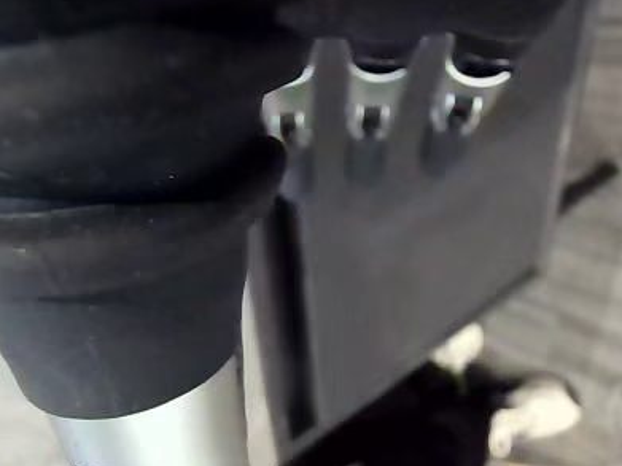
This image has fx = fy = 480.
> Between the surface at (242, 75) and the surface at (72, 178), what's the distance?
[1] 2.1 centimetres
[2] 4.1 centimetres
1
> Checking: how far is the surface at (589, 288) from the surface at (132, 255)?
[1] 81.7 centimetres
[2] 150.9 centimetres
1
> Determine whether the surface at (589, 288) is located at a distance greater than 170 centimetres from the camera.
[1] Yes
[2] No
2
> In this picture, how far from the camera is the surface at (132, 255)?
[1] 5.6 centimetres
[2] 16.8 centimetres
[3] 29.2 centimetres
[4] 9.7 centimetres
1
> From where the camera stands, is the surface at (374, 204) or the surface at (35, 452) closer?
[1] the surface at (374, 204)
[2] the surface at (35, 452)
2
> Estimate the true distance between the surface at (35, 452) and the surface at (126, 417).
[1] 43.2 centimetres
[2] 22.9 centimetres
2
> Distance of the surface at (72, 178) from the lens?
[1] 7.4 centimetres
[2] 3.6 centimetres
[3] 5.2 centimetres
3
